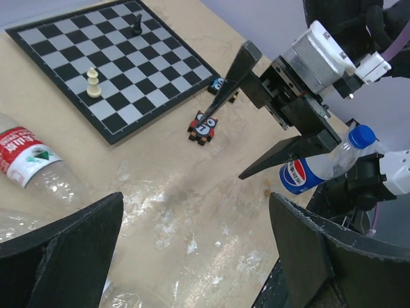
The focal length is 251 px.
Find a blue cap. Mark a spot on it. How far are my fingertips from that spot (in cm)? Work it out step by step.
Where the fingertips would meet: pixel (195, 197), depth ~ 14.8 cm
Blue cap: pixel (362, 136), depth ~ 33.4 cm
Ahead = object depth - fingertip depth = 33.4 - 14.8 = 18.6 cm
Right of the fingertips ~ 21.6 cm
Down from the fingertips ~ -5.1 cm
Straight-line distance = sqrt(ahead**2 + right**2 + down**2) = sqrt(18.6**2 + 21.6**2 + (-5.1)**2) = 29.0 cm
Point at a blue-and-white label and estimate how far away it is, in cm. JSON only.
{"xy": [307, 170], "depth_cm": 40.9}
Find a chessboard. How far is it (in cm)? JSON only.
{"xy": [115, 64], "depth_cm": 52.3}
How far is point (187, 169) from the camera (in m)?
0.491
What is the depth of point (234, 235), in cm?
46.2
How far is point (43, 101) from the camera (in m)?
0.459
